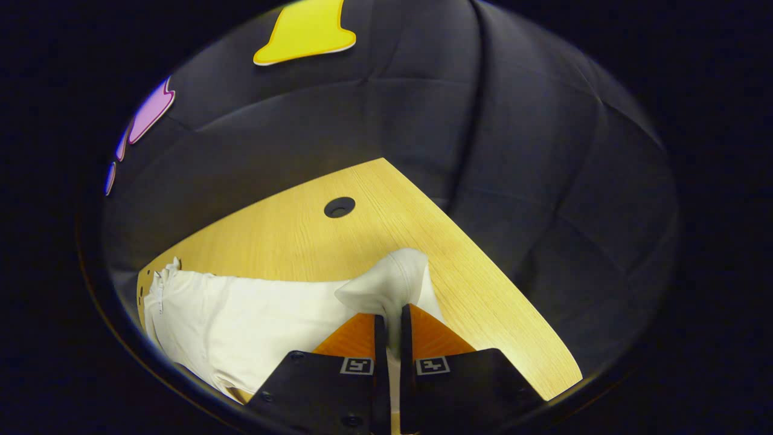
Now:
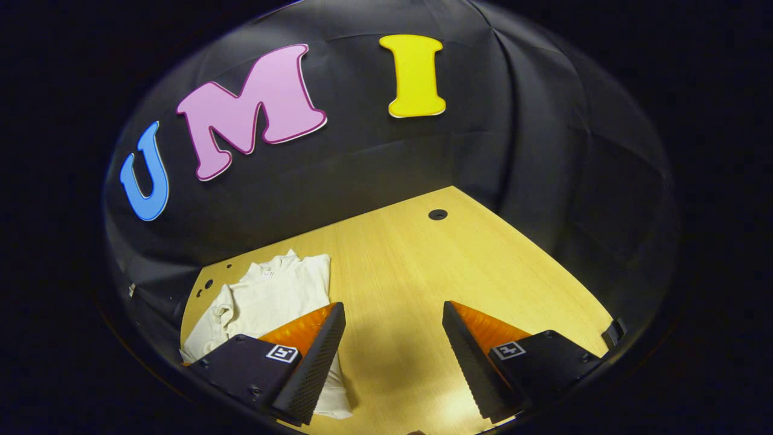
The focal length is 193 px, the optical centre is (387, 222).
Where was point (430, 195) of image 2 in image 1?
[343, 173]
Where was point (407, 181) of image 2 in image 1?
[300, 156]
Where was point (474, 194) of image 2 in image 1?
[416, 171]
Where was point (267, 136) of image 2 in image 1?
out of view
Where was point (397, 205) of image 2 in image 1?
[290, 193]
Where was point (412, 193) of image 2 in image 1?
[312, 174]
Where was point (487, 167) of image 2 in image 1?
[435, 129]
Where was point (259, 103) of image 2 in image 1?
out of view
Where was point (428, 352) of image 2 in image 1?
out of view
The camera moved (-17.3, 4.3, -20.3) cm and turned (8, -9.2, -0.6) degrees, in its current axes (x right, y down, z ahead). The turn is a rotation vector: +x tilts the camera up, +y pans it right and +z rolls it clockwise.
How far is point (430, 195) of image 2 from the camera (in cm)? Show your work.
In image 1: (343, 173)
Lens distortion: too large to triangulate
Depth ≈ 61.4 cm
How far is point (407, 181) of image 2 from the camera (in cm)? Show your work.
In image 1: (300, 156)
Lens distortion: too large to triangulate
Depth ≈ 57.3 cm
